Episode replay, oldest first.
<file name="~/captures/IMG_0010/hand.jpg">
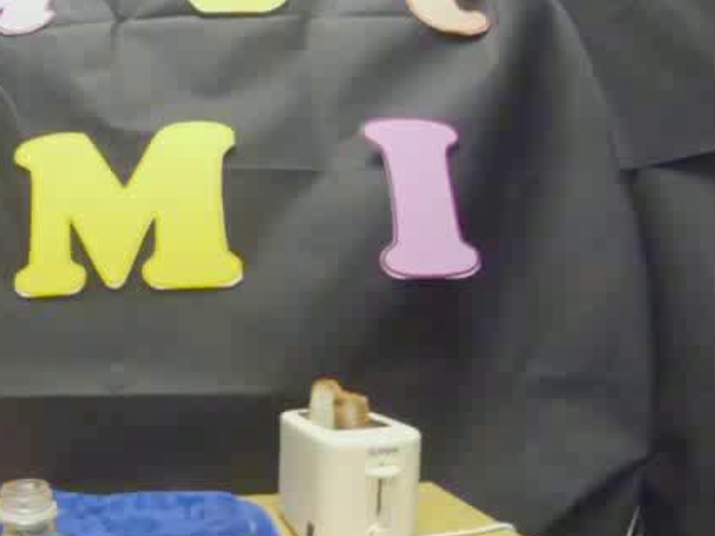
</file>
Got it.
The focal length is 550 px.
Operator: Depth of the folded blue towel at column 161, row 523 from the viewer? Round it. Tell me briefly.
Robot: Maybe 56 cm.
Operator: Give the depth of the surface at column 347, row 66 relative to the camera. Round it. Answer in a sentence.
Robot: I'd say 95 cm.
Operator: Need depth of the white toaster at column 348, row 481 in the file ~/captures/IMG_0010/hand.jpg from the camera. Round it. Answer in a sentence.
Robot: Its depth is about 53 cm.
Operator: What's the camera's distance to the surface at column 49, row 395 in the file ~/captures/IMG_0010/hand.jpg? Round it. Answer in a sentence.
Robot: The depth is 70 cm.
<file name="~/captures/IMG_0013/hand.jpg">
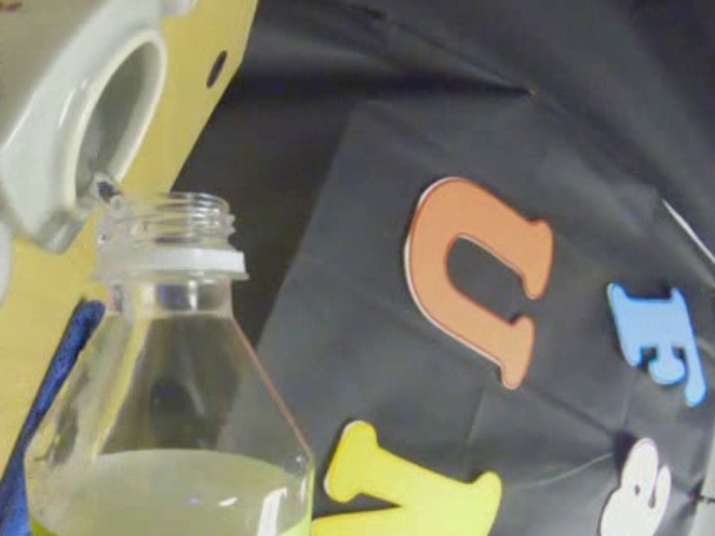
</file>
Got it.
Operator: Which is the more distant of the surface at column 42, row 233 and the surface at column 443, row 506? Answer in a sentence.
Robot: My answer is the surface at column 443, row 506.
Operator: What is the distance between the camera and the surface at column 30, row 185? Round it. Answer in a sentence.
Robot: I'd say 8 cm.
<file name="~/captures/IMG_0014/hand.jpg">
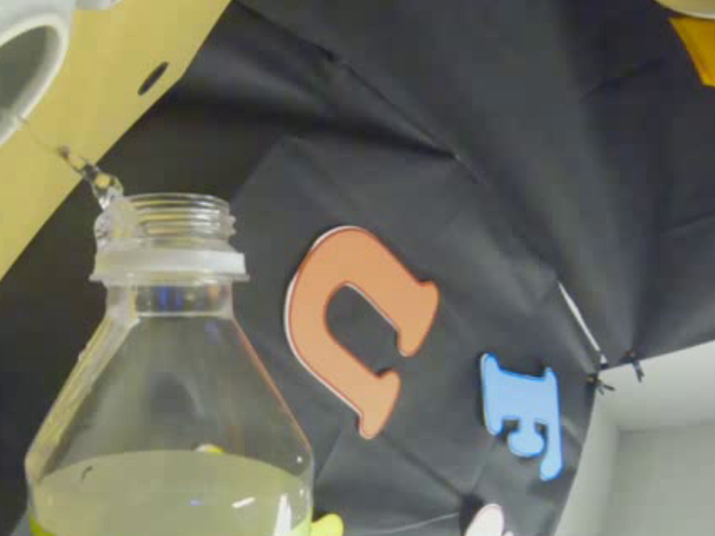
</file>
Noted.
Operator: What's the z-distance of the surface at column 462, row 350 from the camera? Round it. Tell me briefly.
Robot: Around 116 cm.
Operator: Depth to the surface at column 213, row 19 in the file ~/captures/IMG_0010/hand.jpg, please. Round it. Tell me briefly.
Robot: Depth: 94 cm.
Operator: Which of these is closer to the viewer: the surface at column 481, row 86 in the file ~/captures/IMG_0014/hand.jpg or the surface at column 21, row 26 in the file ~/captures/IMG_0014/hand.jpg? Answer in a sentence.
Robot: It's the surface at column 21, row 26 in the file ~/captures/IMG_0014/hand.jpg.
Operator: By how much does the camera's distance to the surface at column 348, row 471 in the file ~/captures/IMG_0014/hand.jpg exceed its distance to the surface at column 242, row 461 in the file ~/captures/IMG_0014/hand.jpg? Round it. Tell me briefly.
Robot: About 77 cm further away.
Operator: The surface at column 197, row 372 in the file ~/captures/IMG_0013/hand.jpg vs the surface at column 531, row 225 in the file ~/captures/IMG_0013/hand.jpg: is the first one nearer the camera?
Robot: Yes
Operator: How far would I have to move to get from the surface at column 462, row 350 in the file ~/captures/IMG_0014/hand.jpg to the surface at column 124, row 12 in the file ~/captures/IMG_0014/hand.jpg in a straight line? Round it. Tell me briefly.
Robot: roughly 99 cm
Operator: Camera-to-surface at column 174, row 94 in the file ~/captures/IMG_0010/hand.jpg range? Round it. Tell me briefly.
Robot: Maybe 89 cm.
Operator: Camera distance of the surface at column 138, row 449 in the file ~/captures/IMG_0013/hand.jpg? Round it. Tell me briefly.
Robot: 8 cm from the camera.
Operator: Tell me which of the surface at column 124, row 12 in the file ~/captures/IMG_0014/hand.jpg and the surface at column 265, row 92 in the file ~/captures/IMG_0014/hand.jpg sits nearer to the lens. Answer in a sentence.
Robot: The surface at column 124, row 12 in the file ~/captures/IMG_0014/hand.jpg is closer.
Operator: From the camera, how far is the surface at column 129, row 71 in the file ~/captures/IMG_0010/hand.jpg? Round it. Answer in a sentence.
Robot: It's about 88 cm away.
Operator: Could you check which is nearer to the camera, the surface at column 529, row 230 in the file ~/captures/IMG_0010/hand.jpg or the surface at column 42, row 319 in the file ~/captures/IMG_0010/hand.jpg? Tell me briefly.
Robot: The surface at column 42, row 319 in the file ~/captures/IMG_0010/hand.jpg.
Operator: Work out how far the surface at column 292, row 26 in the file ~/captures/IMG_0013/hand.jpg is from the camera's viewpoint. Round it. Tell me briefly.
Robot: Looks like 96 cm.
